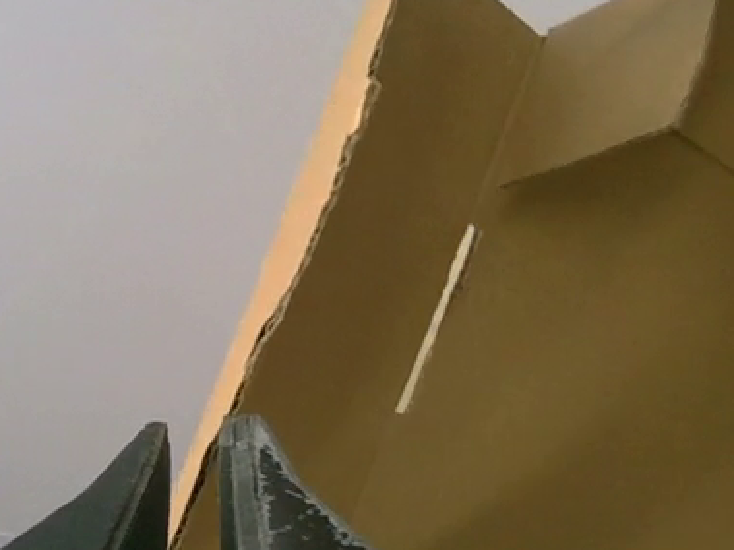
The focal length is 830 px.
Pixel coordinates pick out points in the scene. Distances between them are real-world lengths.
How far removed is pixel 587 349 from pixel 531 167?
0.232 feet

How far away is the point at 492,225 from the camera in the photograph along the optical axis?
9.91 inches

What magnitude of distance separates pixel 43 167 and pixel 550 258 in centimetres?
38.3

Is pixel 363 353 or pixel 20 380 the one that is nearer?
pixel 363 353

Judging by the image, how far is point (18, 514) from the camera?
71.5 cm

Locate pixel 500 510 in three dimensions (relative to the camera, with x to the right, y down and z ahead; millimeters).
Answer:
(41, 75, 272)

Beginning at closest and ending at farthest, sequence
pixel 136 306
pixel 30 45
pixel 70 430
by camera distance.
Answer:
1. pixel 30 45
2. pixel 136 306
3. pixel 70 430

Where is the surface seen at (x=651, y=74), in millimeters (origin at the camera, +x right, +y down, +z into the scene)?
(71, -51, 223)

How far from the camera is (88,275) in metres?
0.590

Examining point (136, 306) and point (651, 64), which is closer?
point (651, 64)

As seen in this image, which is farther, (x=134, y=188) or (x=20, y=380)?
(x=20, y=380)

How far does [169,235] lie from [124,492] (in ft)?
1.661

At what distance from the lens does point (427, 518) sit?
256 mm

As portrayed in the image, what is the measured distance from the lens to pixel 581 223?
0.267m

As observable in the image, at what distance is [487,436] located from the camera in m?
0.264

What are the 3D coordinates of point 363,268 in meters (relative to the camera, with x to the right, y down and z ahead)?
(-0.002, -0.002, 0.231)

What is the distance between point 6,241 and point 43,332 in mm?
87

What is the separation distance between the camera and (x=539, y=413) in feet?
0.900

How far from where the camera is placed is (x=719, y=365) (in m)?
0.316

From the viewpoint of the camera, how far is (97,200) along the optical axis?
557 mm

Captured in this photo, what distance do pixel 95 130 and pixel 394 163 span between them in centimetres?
35.4

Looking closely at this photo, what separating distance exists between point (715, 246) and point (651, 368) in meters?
0.047

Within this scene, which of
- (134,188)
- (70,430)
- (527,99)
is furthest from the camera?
(70,430)
